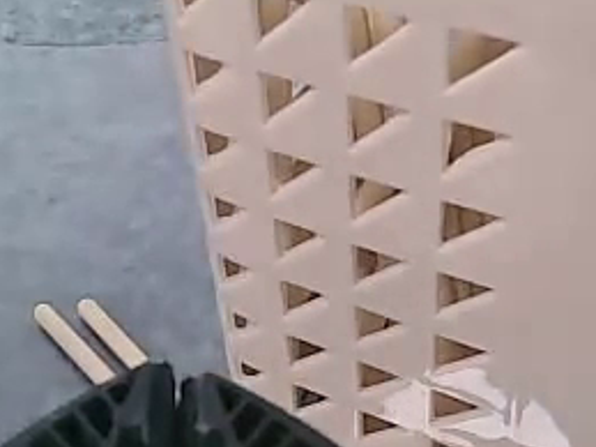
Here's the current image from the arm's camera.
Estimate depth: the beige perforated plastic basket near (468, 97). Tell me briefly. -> 14.0 centimeters from the camera.
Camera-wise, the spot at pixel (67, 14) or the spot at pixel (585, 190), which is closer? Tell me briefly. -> The spot at pixel (585, 190) is closest.
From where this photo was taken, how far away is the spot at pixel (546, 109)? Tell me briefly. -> It's 13.5 centimeters away.
